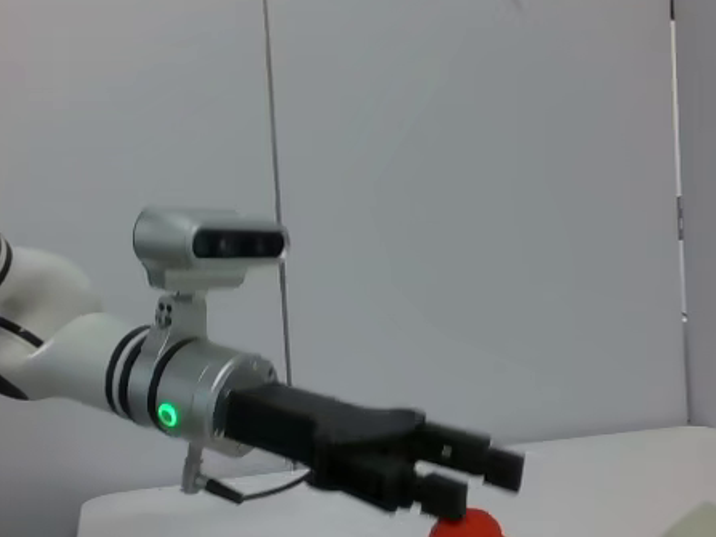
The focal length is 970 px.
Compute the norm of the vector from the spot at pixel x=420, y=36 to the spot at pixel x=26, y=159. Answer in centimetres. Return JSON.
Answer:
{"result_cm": 36.4}
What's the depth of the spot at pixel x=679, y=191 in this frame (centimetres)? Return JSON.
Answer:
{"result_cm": 97.4}
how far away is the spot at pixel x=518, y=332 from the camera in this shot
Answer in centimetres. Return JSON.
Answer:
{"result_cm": 94.1}
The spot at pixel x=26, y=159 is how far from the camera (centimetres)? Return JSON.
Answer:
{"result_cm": 80.5}
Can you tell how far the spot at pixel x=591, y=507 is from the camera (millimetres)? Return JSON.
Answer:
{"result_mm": 737}
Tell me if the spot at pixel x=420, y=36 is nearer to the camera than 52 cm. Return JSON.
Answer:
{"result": false}
